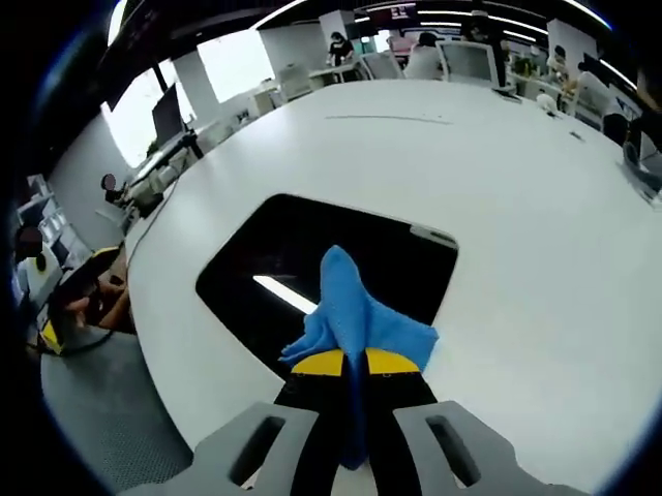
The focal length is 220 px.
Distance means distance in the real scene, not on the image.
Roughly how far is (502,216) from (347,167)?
0.200 metres

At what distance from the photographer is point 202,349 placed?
156 mm

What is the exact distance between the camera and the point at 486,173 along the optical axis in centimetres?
21.6

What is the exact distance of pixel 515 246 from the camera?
0.149 meters

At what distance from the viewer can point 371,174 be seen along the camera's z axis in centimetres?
25.5

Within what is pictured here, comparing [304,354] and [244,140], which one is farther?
[244,140]

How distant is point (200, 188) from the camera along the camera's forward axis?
39.7cm

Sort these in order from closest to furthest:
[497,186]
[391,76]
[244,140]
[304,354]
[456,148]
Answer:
[304,354]
[497,186]
[456,148]
[244,140]
[391,76]

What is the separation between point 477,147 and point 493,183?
0.330 ft

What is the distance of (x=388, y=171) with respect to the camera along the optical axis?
0.827 ft

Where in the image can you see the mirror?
(301,258)

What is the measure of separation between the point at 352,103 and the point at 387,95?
12.6 centimetres

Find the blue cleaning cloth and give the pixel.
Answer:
[352,315]

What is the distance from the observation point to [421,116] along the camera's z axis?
36.6 centimetres

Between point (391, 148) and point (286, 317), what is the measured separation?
10.63 inches

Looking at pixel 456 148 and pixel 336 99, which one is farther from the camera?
pixel 336 99

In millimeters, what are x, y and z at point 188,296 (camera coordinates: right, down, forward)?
(-177, 49, 201)

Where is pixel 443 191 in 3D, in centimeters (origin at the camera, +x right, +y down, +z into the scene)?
(10.5, -6.5, 20.9)

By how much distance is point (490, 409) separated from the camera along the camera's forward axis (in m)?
0.085
